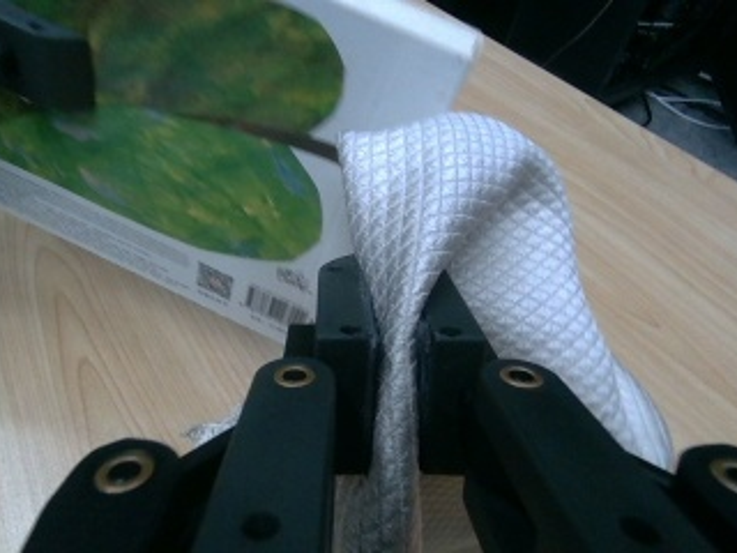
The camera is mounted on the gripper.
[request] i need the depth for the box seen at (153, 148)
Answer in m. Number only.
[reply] 0.148
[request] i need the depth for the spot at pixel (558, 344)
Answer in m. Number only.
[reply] 0.098
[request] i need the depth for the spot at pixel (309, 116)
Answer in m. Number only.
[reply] 0.128
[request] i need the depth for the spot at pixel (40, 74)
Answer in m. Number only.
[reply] 0.127
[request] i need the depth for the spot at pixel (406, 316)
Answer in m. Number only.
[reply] 0.086
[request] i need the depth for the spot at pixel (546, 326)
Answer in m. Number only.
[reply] 0.099
